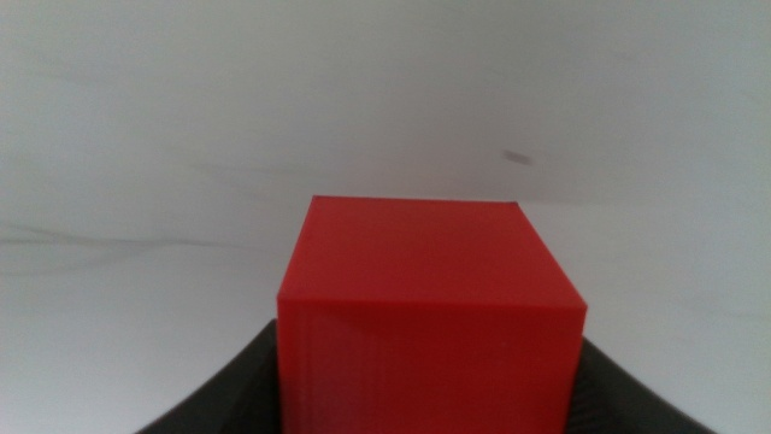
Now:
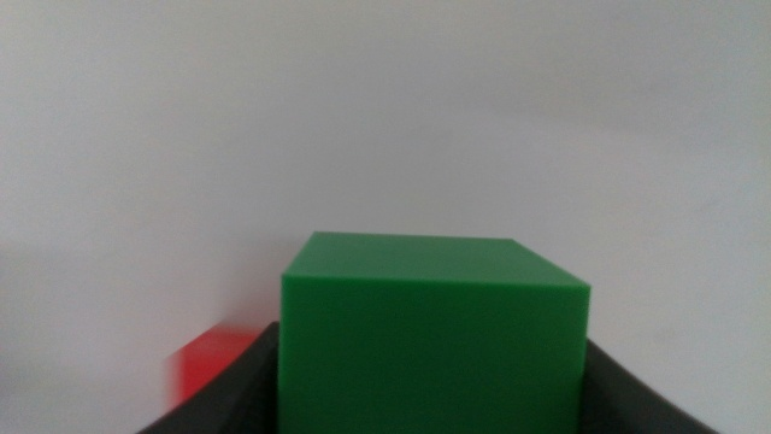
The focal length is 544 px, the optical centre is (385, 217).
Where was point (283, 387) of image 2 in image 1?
on the gripper
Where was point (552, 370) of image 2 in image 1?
on the gripper
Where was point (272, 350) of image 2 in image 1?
on the gripper
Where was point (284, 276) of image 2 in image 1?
moved
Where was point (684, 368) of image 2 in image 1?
[695, 25]
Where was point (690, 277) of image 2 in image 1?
out of view
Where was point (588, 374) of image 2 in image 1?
on the gripper
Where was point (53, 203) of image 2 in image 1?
out of view
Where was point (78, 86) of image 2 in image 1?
out of view
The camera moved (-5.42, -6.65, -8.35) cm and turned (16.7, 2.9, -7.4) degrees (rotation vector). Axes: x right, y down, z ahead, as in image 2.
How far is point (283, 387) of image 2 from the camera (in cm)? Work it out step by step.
In image 1: it moves with the camera, so can't triangulate
Estimated depth ≈ 9.3 cm
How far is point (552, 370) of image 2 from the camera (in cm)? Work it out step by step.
In image 1: it moves with the camera, so can't triangulate
Estimated depth ≈ 9.6 cm
